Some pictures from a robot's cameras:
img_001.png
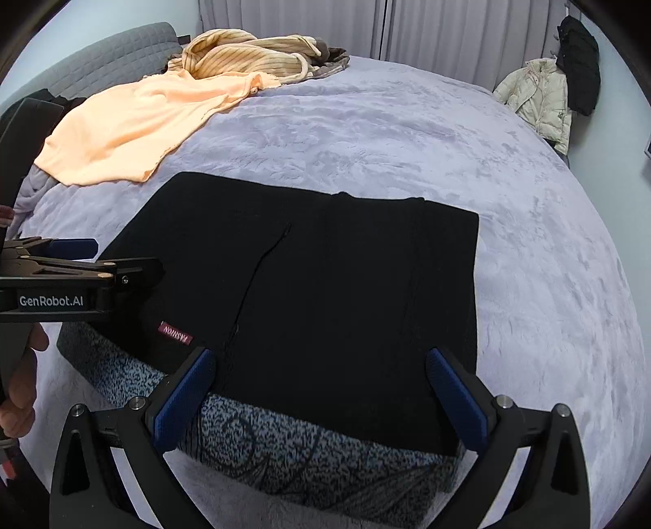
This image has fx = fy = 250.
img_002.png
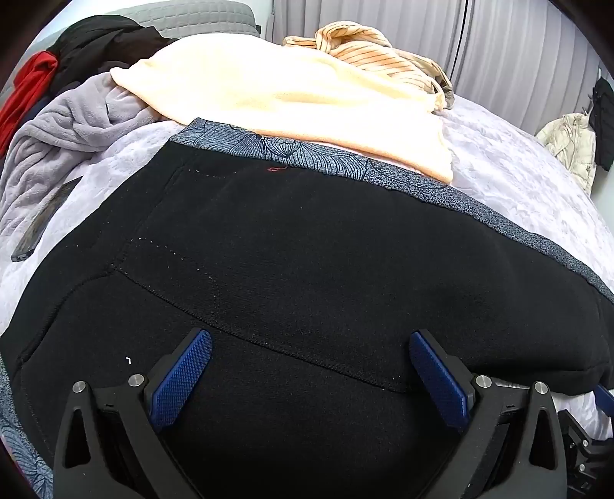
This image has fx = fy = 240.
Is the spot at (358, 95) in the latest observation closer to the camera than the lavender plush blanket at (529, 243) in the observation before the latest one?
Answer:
No
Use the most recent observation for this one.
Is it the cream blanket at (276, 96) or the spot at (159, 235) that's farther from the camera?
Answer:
The cream blanket at (276, 96)
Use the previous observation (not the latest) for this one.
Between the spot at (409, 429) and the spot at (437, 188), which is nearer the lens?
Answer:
The spot at (409, 429)
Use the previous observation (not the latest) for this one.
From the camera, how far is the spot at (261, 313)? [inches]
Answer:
About 4.7 inches
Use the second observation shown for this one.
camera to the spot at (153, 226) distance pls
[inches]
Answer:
About 5.5 inches
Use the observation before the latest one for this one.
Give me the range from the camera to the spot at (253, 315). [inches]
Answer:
About 4.7 inches
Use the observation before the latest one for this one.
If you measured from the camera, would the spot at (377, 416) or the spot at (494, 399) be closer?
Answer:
The spot at (494, 399)
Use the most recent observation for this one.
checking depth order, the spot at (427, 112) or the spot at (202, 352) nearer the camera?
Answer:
The spot at (202, 352)
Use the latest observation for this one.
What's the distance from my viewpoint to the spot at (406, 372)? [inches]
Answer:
About 3.8 inches
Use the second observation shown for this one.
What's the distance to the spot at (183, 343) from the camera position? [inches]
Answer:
About 3.4 inches
